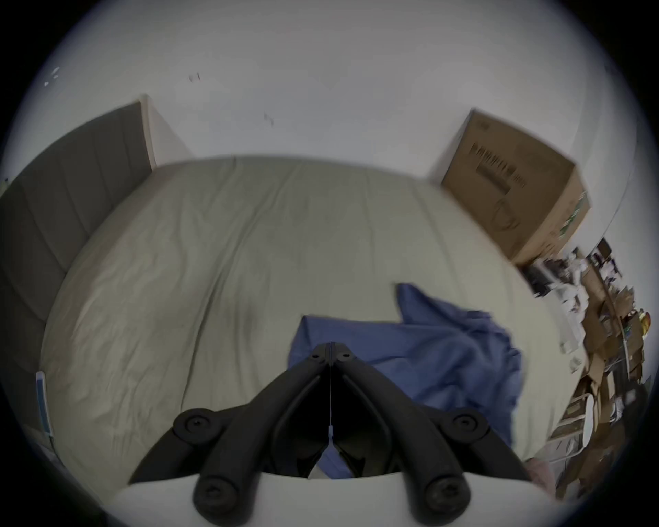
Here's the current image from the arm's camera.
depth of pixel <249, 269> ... 33.2 cm
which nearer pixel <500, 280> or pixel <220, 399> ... pixel <220, 399>
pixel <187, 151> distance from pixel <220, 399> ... 95.9 cm
